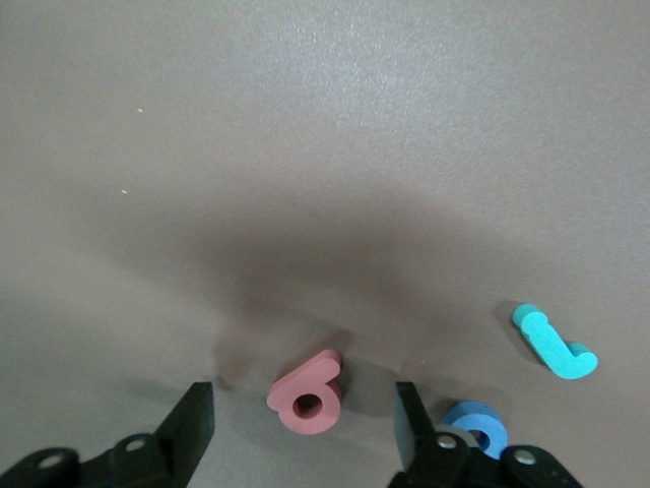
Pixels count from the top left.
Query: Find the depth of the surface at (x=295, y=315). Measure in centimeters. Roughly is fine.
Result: around 15 cm
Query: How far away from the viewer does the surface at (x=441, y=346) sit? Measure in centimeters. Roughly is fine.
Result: around 15 cm
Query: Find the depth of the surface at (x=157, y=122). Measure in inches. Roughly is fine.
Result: around 5 in
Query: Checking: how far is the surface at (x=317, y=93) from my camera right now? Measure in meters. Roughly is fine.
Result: around 0.13 m
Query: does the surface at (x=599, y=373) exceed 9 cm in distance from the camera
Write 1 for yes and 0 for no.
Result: 1
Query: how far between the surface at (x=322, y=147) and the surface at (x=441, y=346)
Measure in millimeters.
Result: around 85 mm
